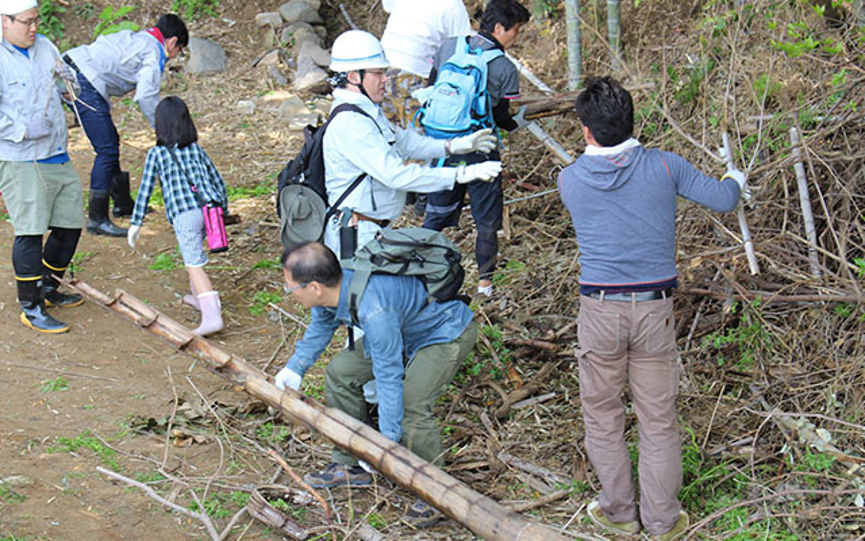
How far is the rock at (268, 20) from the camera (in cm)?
1208.6
